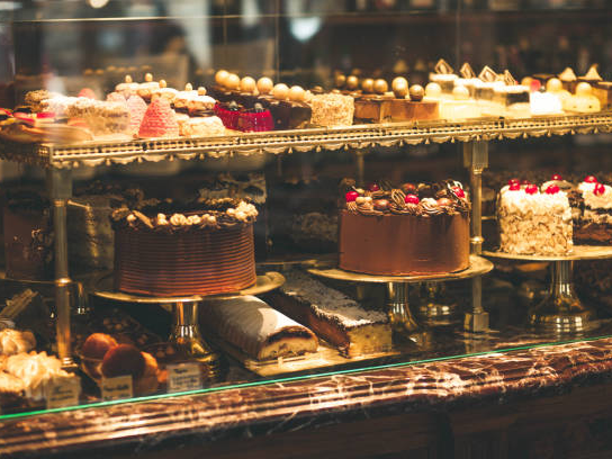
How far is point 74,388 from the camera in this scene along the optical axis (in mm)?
3124

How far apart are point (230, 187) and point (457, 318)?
104 centimetres

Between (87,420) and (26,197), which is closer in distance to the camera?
(87,420)

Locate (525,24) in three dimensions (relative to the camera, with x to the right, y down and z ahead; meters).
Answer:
(1.10, -1.03, 5.29)

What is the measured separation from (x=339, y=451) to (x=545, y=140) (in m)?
2.59

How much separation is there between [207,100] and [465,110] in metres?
1.01

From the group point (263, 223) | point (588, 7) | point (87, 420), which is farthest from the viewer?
point (588, 7)

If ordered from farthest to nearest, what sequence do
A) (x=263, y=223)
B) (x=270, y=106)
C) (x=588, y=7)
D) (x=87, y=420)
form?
1. (x=588, y=7)
2. (x=263, y=223)
3. (x=270, y=106)
4. (x=87, y=420)

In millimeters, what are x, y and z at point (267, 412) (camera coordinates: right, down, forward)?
(-120, 564, 3255)

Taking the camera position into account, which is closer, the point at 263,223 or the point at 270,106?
the point at 270,106

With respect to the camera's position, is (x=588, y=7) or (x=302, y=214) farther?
(x=588, y=7)

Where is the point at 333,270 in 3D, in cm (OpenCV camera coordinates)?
(10, 15, 385)

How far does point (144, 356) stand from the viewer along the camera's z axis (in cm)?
331

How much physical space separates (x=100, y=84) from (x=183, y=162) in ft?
1.73

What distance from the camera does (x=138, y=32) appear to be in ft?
13.8

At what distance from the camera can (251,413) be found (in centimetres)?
323

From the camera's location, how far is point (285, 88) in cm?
382

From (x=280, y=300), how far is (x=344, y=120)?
0.76 meters

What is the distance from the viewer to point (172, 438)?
3.13m

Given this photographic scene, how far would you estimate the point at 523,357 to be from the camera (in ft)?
12.1

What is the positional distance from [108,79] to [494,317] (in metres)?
1.78

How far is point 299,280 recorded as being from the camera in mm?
4176

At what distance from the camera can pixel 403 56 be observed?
4970 millimetres
